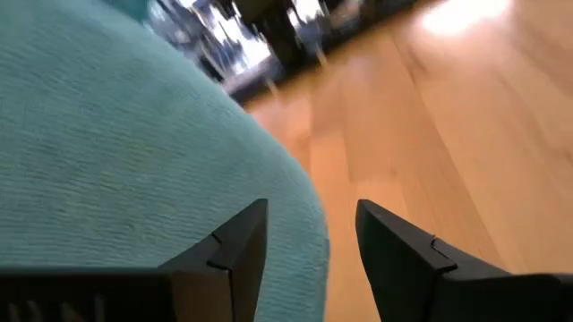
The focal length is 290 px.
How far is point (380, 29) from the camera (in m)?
0.479

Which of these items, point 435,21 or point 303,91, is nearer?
point 435,21

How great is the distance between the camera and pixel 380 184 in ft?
0.923

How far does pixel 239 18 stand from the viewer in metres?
0.455

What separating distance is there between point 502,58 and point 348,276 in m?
0.266

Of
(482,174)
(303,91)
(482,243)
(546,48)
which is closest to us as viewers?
(482,243)

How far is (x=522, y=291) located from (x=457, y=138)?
0.841 ft

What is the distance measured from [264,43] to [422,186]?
368 millimetres

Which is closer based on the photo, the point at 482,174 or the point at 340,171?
the point at 482,174

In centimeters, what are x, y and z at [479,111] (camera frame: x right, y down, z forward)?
(17.8, -4.9, 26.8)

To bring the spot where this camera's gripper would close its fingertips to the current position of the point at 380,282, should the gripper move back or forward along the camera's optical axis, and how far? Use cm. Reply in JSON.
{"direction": "back", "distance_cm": 2.4}

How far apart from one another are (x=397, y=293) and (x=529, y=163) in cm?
20.7

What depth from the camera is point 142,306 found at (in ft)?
0.115

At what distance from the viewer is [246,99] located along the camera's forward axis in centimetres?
60.1

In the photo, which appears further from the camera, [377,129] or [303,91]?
[303,91]

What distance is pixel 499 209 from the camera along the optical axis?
205 mm

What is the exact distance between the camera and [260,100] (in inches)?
22.91

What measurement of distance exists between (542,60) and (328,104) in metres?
0.241

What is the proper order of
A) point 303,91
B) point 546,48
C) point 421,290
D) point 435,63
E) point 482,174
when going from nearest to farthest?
point 421,290
point 482,174
point 546,48
point 435,63
point 303,91

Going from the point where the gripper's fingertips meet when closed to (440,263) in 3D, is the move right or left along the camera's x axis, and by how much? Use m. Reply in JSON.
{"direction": "right", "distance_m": 0.022}

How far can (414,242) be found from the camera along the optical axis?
0.070 meters

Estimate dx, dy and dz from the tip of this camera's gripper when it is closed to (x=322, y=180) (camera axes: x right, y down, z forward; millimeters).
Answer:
(28, 0, 223)

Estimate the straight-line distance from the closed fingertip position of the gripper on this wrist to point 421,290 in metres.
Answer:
0.050

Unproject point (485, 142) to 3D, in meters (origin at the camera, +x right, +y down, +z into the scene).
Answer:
(0.167, -0.018, 0.244)

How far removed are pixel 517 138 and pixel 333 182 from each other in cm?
16.7

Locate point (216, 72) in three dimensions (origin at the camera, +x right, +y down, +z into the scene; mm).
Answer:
(-553, -693, 2196)

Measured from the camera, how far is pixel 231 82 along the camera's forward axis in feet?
2.280
